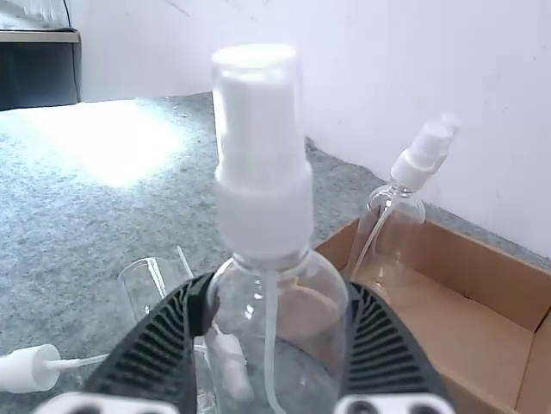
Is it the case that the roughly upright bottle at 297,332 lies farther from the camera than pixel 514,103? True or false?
False
